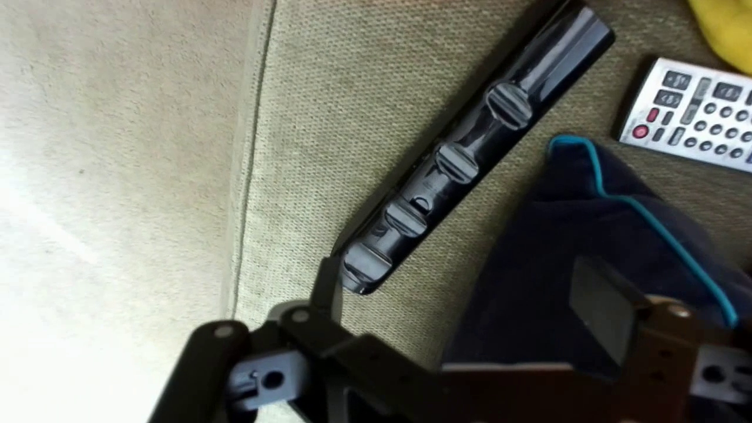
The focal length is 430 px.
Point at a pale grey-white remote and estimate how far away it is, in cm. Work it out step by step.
Position in the image: (694, 115)
Endpoints: (683, 157), (704, 67)
Size in pixels = √((704 - 683)² + (157 - 67)²) = 92 px
True size ≈ 5.2 cm
Distance = focal length · true size / size in pixels = 430 · 5.2 / 92 = 24.3 cm
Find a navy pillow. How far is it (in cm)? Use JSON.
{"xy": [529, 282], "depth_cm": 23.3}
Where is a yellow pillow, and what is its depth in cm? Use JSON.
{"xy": [728, 29], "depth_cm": 23.1}
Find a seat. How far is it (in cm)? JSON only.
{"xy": [352, 87], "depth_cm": 27.6}
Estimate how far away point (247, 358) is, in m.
0.106
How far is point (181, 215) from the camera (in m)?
0.893
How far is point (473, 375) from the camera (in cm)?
9.4
